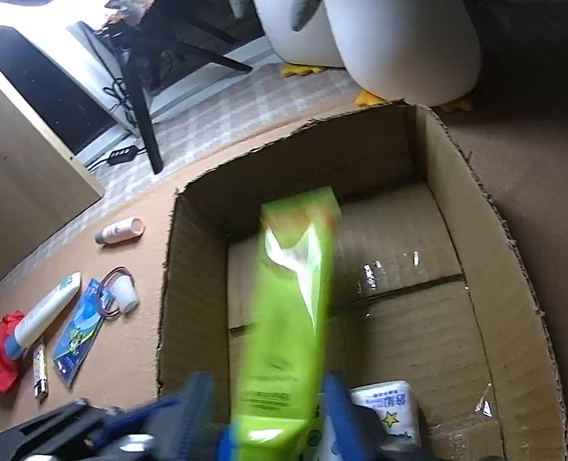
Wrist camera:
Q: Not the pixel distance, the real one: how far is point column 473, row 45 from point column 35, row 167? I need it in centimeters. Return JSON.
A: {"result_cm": 52.6}
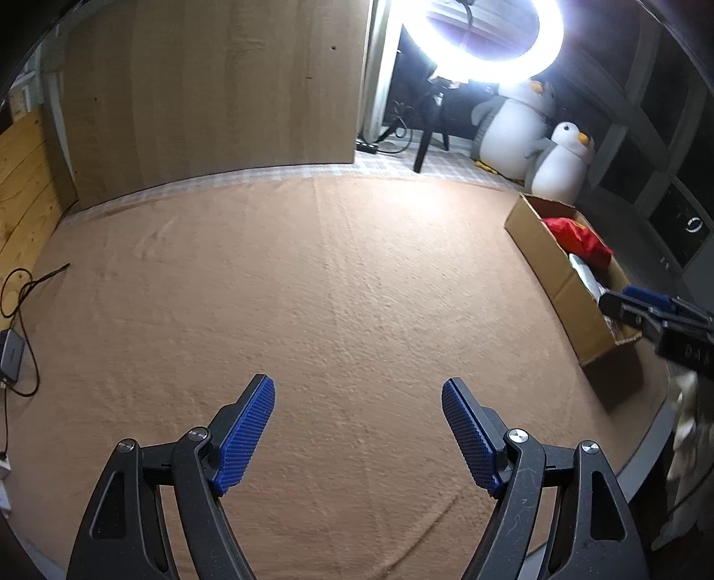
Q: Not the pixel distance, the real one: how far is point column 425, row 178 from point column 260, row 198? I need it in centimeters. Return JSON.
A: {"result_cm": 27.8}
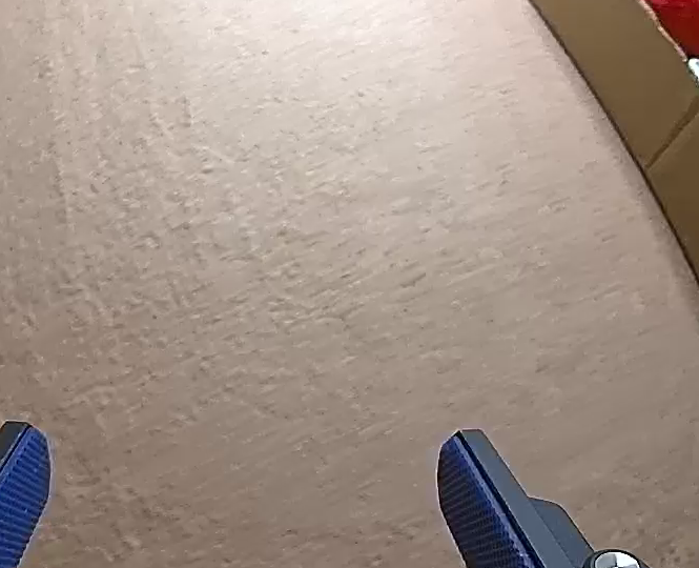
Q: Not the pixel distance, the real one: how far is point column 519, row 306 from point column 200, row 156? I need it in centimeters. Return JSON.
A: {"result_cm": 13.5}
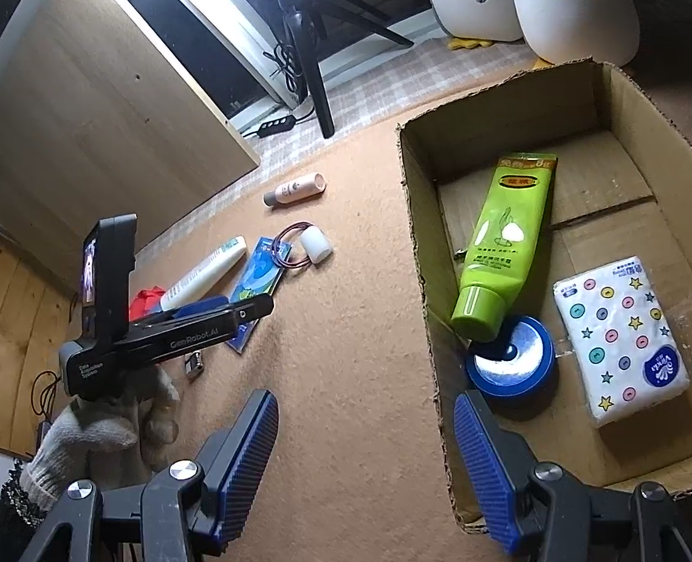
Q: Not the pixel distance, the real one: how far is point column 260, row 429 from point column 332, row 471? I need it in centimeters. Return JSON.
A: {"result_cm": 15.8}
